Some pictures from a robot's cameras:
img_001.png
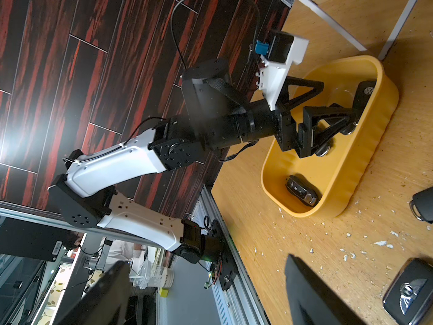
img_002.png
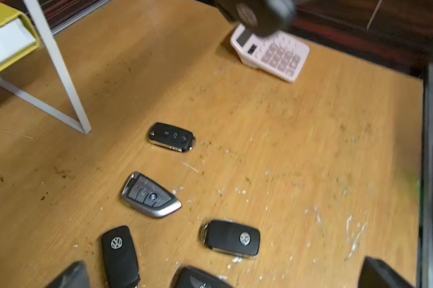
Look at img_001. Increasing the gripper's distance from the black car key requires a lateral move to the left.
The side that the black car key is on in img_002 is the left.
